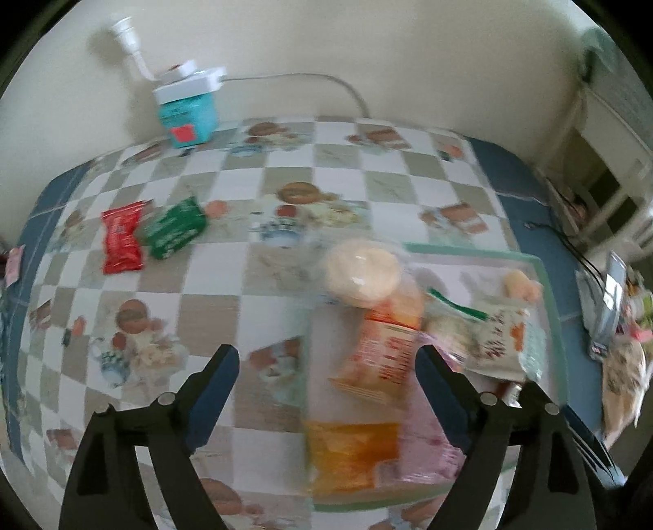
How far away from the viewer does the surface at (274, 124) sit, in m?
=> 0.363 m
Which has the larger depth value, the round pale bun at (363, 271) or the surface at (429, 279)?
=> The surface at (429, 279)
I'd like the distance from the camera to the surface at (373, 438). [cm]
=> 14.4 cm
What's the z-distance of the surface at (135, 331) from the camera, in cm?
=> 20.7 cm
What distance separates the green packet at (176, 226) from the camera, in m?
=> 0.235 m
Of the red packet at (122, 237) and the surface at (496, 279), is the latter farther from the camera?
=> Yes
